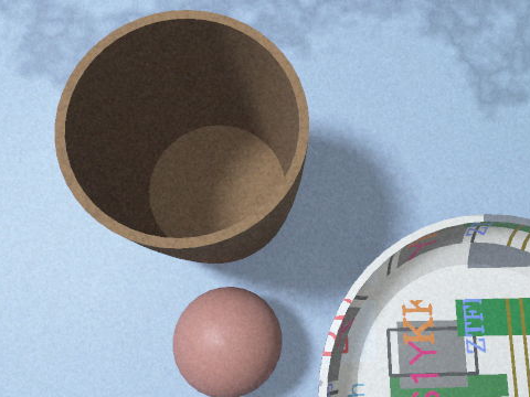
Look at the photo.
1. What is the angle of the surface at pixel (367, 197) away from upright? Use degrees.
90°
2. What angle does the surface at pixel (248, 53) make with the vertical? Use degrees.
1°
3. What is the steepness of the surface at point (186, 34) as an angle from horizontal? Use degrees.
89°
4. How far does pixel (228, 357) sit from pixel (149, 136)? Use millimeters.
93 millimeters
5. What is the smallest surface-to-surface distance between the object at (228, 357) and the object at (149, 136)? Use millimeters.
9 millimeters
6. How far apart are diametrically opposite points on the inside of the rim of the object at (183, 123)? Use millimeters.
66 millimeters
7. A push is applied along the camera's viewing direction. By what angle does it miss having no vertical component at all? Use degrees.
77°
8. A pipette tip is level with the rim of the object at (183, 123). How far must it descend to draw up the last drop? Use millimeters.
79 millimeters
